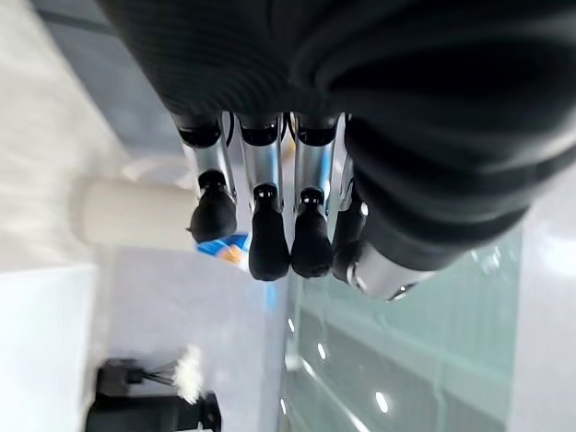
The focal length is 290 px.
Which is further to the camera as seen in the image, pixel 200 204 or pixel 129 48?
pixel 200 204

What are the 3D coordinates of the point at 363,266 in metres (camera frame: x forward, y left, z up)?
(0.096, -0.026, -0.017)

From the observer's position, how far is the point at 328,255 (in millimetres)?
125

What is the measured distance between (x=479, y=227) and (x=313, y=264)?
2.84 inches

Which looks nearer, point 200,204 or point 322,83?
point 322,83

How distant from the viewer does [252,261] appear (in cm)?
13.2

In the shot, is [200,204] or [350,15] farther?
[200,204]

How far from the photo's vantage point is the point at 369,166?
65 mm

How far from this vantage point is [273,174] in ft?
0.478

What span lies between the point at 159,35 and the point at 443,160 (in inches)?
2.46

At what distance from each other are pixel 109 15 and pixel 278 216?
9.9 centimetres

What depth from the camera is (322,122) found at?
11.2 centimetres

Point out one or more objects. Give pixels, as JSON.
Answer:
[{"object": "cup", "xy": [132, 215]}]

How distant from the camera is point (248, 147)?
13.6cm

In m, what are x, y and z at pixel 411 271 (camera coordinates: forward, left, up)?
(0.081, -0.035, -0.016)

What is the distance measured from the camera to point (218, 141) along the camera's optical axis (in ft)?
0.414

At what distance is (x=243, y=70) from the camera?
2.83 inches

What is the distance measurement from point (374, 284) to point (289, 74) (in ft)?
0.228
